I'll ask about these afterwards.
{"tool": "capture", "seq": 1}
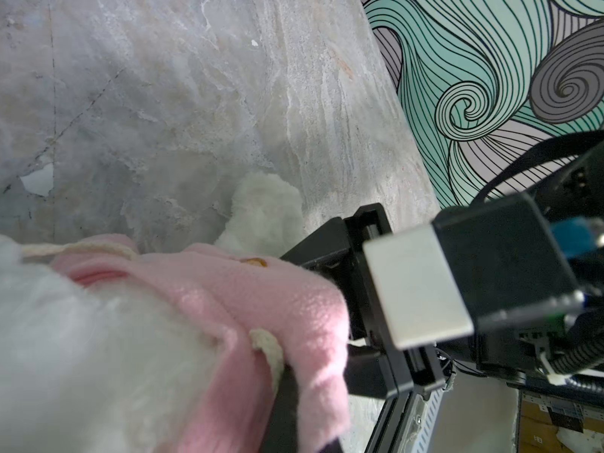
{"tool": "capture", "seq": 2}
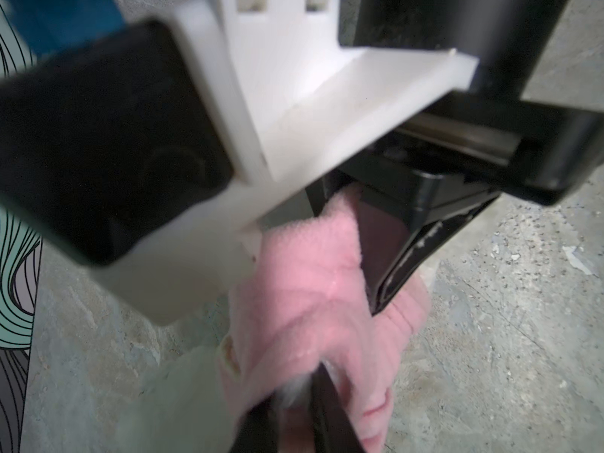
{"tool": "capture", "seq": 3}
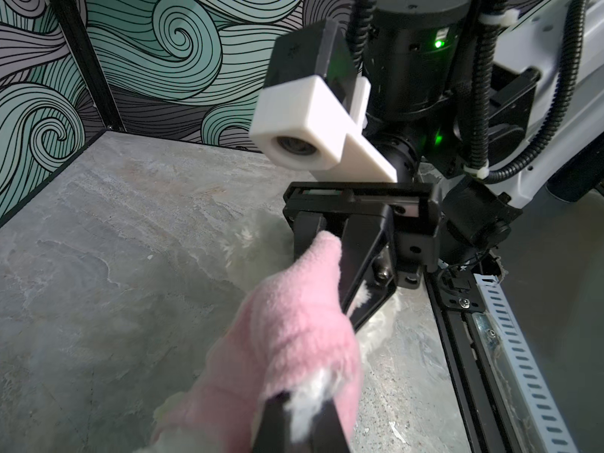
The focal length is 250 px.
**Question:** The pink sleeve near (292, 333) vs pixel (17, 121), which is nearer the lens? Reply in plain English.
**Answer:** Going with the pink sleeve near (292, 333).

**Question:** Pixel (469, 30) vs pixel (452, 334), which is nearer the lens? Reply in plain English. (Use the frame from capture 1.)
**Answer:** Should be pixel (452, 334).

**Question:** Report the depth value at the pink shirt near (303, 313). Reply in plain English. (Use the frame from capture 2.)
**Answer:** The pink shirt near (303, 313) sits about 0.086 m away.

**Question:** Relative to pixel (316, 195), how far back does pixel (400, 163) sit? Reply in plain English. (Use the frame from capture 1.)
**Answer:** Roughly 0.165 m farther from the camera.

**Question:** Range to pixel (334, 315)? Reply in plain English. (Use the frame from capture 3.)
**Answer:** Around 0.091 m.

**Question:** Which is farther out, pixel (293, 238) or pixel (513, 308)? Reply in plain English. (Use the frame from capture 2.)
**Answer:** Pixel (513, 308) is more distant.

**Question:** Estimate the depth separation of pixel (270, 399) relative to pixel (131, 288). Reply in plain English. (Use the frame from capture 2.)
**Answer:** Pixel (270, 399) is farther by 0.025 m.

